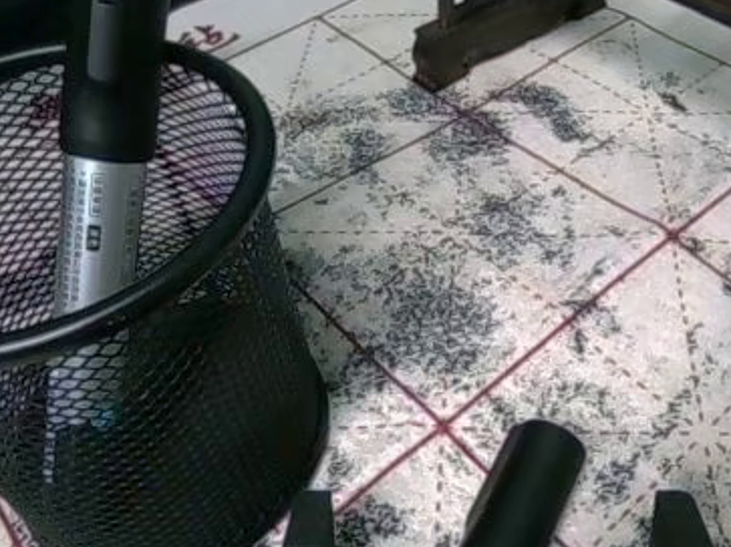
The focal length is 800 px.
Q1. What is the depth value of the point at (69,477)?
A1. roughly 7 inches

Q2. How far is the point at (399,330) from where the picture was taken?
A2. roughly 10 inches

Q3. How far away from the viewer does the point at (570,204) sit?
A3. roughly 11 inches

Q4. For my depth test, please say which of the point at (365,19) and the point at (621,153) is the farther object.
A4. the point at (365,19)

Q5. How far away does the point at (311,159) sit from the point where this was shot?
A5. roughly 12 inches

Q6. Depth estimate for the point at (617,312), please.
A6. roughly 9 inches

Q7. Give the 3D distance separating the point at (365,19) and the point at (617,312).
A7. roughly 8 inches

